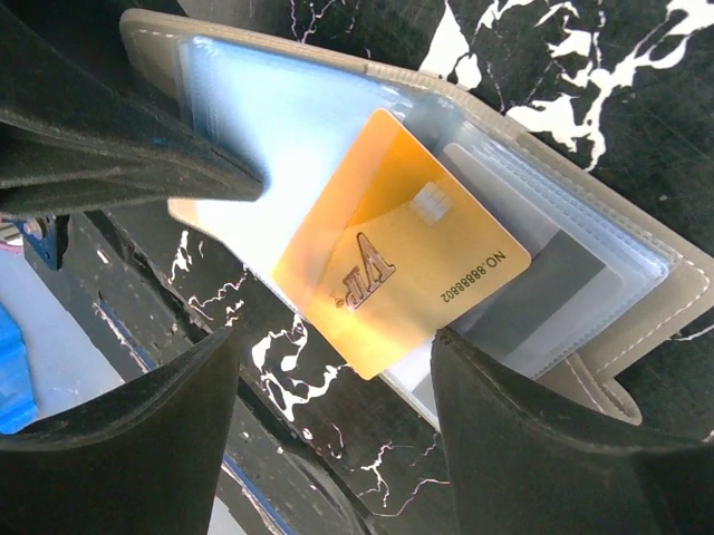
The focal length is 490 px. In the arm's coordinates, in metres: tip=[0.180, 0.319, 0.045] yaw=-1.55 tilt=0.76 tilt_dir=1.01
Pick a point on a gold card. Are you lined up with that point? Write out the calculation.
Gold card: pixel (399, 253)
Where the gripper would land if lowered straight down: (360, 315)
Error right in the image ≈ 0.014 m
Error up in the image ≈ 0.027 m
Image right, in the arm's axes = (cos(yaw), sin(yaw)) = (cos(-1.55), sin(-1.55)) = (0.021, -1.000)
Image up, in the arm's axes = (-sin(yaw), cos(yaw)) = (1.000, 0.021)
Move = error right × image right + error up × image up = 0.014 × (0.021, -1.000) + 0.027 × (1.000, 0.021) = (0.027, -0.013) m
New position = tip + move = (0.180, 0.319) + (0.027, -0.013) = (0.207, 0.306) m
Length of the move = √(0.027² + (-0.013)²) = 0.030 m
Lined up (within 0.02 m)? 0.030 ≥ 0.02, so no
